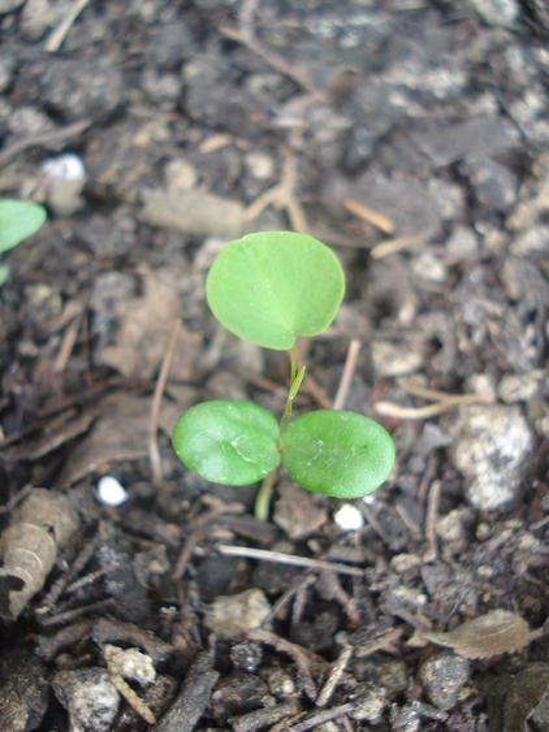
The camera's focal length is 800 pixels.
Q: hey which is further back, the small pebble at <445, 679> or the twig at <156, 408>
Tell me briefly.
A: That's the twig.
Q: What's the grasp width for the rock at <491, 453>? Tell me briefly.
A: The rock at <491, 453>: about 13 mm.
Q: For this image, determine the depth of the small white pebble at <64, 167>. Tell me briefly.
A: Around 151 mm.
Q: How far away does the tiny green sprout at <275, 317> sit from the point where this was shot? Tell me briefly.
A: Around 112 mm.
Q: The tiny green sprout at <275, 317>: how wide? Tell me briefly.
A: About 35 mm.
